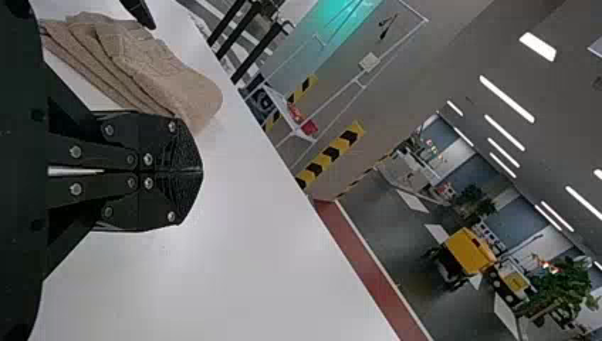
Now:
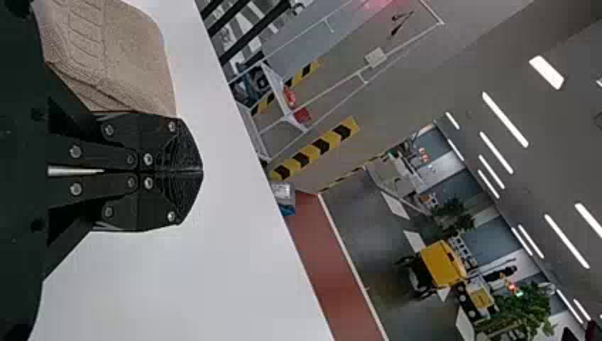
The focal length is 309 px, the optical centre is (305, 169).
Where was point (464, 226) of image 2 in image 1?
[486, 211]
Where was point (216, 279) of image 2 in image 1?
[283, 262]
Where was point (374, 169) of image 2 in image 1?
[385, 168]
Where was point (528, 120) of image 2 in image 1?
[530, 95]
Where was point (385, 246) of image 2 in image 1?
[409, 242]
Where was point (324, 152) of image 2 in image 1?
[335, 159]
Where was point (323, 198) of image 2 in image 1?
[340, 203]
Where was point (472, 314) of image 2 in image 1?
[509, 299]
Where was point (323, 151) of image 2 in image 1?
[333, 158]
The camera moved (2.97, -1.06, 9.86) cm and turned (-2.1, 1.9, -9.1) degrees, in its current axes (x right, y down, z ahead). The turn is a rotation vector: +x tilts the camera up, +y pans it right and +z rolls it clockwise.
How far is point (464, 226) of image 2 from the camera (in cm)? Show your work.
Same point in image 1: (486, 211)
Lens distortion: small
Without the rotation = (486, 211) rotated by (2.1, -1.9, 9.1) degrees = (464, 225)
Disparity in y = 225 − 226 = -1 px, too small to triangulate
Estimated depth ≈ 1275.8 cm
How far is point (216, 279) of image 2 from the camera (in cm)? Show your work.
Same point in image 1: (283, 262)
Lens distortion: small
Without the rotation = (283, 262) rotated by (2.1, -1.9, 9.1) degrees = (260, 245)
Disparity in x = 260 − 216 = 44 px
Pixels from centre = 260 − 305 = -45 px
Depth = (focal length × move right − pixels from centre × move ahead) ÷ disparity = (309 × 2.97 − (-45) × 9.86) ÷ 44 = (917.73 − (-443.7)) ÷ 44 = 1361.43 ÷ 44 = 30.9 cm
